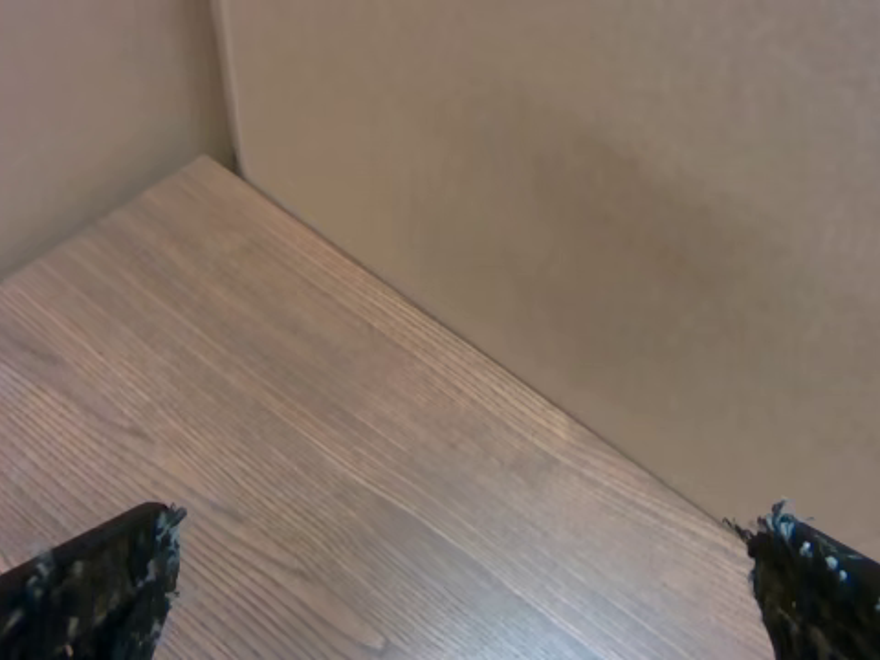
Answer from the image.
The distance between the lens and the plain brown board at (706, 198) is 35.0 centimetres.
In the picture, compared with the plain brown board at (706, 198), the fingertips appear lower.
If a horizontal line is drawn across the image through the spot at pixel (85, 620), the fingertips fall above it.
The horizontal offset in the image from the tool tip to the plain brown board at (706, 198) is 13.6 centimetres to the right.
